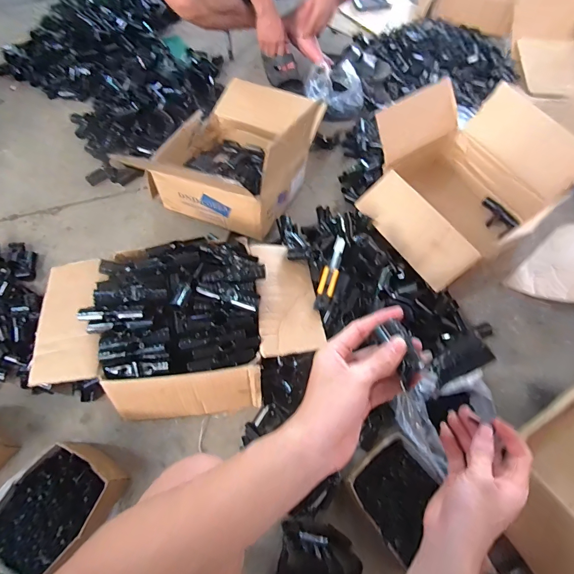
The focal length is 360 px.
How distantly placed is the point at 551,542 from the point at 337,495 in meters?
0.38

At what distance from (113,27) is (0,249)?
3.013 ft

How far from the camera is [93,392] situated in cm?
78.5

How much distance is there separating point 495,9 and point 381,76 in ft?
2.06

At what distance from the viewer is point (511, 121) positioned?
0.95 metres

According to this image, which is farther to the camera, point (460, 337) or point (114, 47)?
point (114, 47)

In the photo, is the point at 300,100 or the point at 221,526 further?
the point at 300,100

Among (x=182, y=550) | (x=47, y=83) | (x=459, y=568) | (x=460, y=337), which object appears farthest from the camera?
(x=47, y=83)

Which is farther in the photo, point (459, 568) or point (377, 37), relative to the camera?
point (377, 37)

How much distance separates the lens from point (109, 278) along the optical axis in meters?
0.75

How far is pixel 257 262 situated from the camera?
78.4cm

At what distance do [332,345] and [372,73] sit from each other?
130.2 cm

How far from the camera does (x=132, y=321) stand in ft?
2.23

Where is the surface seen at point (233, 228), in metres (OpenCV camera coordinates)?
(-0.137, -0.149, 0.912)

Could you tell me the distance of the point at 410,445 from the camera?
0.68 m

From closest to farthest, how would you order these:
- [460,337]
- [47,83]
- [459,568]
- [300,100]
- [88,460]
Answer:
[459,568] < [88,460] < [460,337] < [300,100] < [47,83]

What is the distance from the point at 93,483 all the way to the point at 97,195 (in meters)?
0.75

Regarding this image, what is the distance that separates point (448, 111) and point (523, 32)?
3.000ft

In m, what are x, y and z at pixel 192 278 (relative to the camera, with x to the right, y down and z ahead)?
(-0.198, -0.019, 0.748)

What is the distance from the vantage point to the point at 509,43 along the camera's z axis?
1428 mm

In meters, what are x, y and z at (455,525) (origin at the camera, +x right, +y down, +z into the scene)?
(0.166, 0.234, 0.350)

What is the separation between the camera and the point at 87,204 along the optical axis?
3.286 feet

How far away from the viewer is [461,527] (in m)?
0.34
